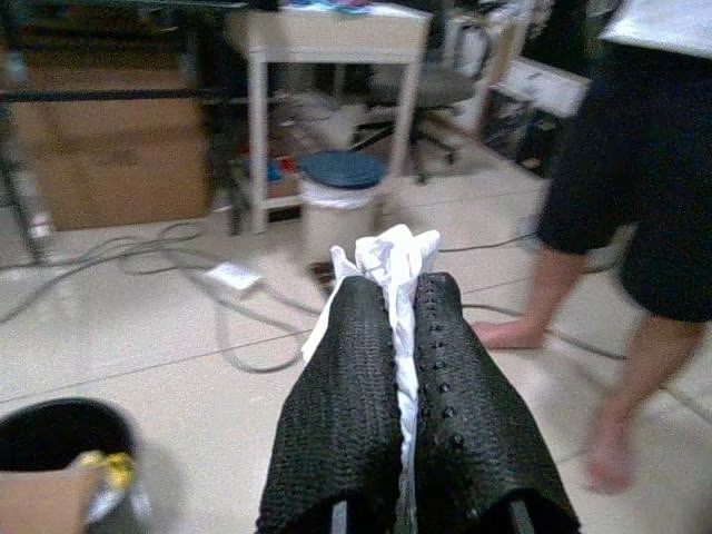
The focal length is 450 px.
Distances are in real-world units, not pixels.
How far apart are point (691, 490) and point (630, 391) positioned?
0.254m

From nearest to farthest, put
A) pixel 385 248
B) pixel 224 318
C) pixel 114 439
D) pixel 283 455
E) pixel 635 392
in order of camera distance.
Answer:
pixel 283 455
pixel 385 248
pixel 114 439
pixel 635 392
pixel 224 318

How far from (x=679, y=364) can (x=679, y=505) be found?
31.1 cm

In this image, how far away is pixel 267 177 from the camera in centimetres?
156.5

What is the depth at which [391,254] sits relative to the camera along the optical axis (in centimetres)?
9.1

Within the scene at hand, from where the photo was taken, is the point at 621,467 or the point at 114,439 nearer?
the point at 114,439

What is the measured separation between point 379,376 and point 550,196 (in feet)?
3.343

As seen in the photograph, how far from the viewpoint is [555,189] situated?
0.954 meters

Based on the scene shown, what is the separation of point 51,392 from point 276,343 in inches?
20.07

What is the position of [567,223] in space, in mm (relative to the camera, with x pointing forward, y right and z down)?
(955, 448, -87)

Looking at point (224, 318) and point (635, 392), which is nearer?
point (635, 392)

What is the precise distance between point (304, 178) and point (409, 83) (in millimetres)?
511

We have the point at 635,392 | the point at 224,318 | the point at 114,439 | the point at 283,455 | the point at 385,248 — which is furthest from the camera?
the point at 224,318

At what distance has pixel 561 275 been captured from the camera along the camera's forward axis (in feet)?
3.522

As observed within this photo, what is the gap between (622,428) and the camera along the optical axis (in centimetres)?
98.0

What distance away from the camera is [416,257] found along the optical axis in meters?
0.091

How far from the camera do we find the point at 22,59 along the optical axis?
1.142m

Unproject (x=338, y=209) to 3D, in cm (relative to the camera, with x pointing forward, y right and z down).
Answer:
(133.0, -5.4, -16.0)

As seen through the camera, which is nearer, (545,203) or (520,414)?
(520,414)

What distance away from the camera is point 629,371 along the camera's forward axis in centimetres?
93.8

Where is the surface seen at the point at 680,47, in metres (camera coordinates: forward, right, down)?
(0.670, 0.481, -0.323)

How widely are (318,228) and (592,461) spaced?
927mm

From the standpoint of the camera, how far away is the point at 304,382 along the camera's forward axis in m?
0.066
